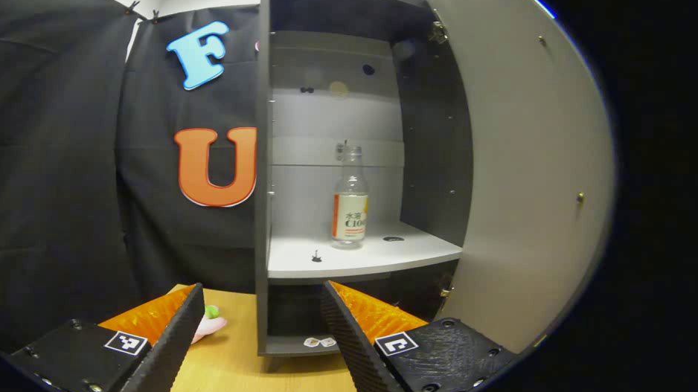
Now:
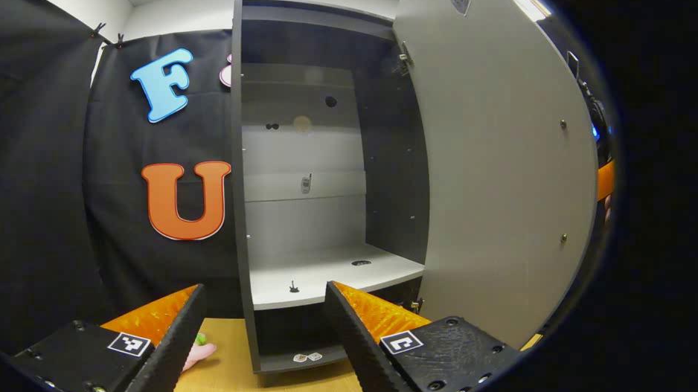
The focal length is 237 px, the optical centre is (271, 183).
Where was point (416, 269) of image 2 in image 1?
[453, 251]
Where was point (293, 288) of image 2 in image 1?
[316, 258]
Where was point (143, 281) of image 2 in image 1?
[167, 249]
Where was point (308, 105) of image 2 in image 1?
[344, 71]
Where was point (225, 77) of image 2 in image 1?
[257, 46]
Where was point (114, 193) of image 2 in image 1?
[145, 158]
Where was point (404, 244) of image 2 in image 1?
[442, 223]
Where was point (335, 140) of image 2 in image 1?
[373, 108]
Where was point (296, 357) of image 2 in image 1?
[307, 341]
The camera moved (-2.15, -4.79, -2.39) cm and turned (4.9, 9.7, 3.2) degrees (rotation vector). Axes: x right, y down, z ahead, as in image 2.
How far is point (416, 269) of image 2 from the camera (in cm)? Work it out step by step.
Match in image 1: (453, 251)
Lens distortion: too large to triangulate
Estimated depth ≈ 37.2 cm
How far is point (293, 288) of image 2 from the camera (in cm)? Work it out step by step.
Match in image 1: (316, 258)
Lens distortion: too large to triangulate
Estimated depth ≈ 36.7 cm
